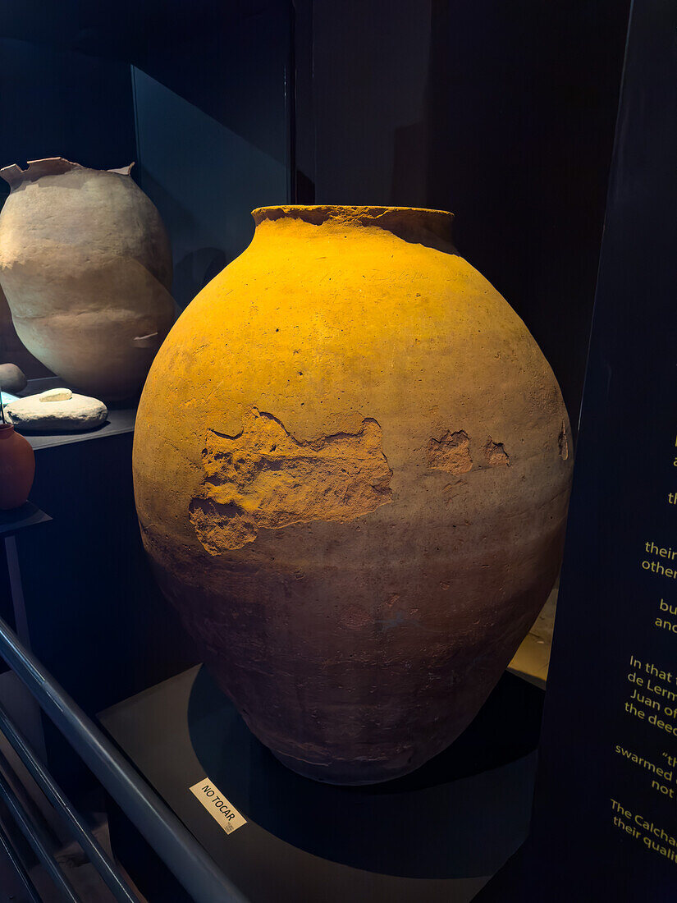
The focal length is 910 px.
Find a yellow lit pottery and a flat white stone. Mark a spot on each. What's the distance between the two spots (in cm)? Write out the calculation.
Yellow lit pottery: at (354, 487), depth ≈ 111.9 cm
Flat white stone: at (56, 414), depth ≈ 195.2 cm
Gap in the image plane ≈ 64.0 cm
Depth gap = 195.2 - 111.9 = 83.3 cm
Straight-line distance = √(gap in the image plane² + depth gap²) = √(64.0² + 83.3²) = 105.0 cm
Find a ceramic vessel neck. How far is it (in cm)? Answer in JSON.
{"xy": [371, 218], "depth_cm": 126.6}
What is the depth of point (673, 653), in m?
0.88
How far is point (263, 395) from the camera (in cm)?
114.5
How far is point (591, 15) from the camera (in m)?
1.65
